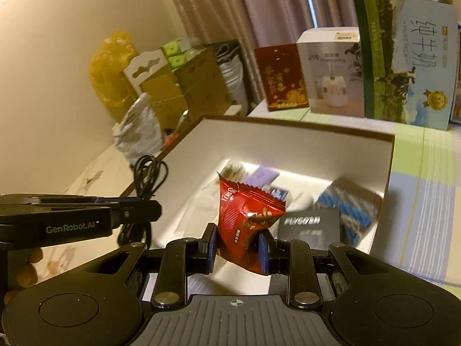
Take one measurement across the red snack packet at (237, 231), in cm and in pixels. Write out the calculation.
Real size ~ 4.4 cm
Edges: (227, 260), (254, 187)
Size in the image = sqrt((254 - 227)**2 + (260 - 187)**2) = 78 px
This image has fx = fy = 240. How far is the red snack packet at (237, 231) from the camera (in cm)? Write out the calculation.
Distance = focal length * real size / size in the image = 240 * 4.4 / 78 = 13.5 cm
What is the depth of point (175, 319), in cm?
4.8
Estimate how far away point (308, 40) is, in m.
0.421
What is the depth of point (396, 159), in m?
0.366
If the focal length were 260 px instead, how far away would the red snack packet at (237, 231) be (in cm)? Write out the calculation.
Distance = focal length * real size / size in the image = 260 * 4.4 / 78 = 14.7 cm
